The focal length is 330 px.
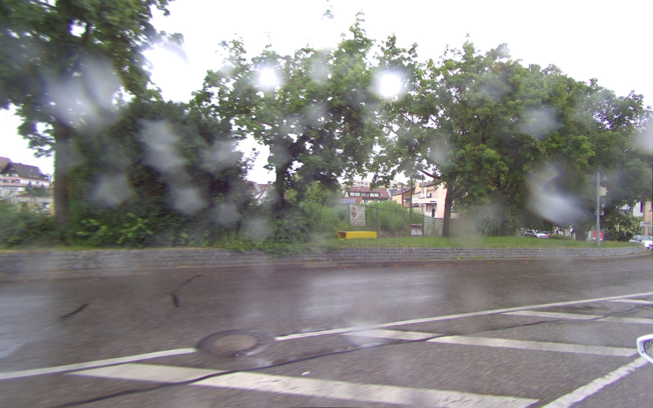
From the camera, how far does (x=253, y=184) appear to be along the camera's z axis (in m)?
9.58

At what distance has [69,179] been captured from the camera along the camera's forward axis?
7.84 meters

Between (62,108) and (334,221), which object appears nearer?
(62,108)

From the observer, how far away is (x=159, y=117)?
805 centimetres

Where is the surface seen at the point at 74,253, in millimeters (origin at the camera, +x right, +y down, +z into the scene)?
(-5115, 902, 6724)

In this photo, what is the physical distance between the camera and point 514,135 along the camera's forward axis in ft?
44.6

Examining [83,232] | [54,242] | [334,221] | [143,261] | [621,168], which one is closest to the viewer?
[143,261]

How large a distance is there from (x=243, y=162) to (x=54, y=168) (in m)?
4.69

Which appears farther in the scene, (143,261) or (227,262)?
(227,262)

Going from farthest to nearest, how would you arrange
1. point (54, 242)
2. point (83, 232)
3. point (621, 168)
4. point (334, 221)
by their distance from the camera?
point (621, 168) → point (334, 221) → point (54, 242) → point (83, 232)

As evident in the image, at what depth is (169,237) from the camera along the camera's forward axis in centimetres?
796

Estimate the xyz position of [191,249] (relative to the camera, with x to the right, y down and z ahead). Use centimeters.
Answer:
(-319, 97, 777)

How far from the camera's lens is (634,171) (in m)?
22.9

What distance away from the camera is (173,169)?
7.81 m

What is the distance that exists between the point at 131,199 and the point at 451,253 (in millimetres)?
8858

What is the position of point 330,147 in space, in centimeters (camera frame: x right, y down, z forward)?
(4, -156, 913)

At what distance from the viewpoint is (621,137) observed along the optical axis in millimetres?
25410

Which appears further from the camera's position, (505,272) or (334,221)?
(334,221)

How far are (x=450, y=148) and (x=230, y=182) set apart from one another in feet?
29.7

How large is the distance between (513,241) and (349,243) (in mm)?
6905

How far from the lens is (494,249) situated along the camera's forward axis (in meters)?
11.3

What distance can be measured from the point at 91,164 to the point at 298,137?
15.5ft

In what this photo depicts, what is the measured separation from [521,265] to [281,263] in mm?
6854
